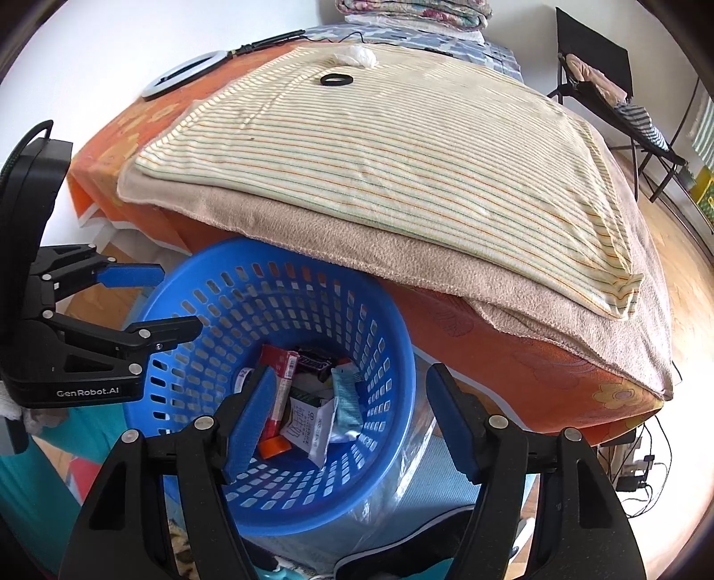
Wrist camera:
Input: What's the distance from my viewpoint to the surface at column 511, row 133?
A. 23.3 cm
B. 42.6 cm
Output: A. 23.3 cm
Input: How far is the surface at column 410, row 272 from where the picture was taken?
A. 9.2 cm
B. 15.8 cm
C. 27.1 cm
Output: B. 15.8 cm
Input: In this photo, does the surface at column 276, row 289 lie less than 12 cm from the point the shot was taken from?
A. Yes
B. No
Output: B. No
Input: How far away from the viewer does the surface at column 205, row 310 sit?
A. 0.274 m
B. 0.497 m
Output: A. 0.274 m
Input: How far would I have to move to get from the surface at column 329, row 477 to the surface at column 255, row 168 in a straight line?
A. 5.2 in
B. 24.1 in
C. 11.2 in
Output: C. 11.2 in
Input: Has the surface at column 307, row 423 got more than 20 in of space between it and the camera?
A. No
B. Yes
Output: A. No
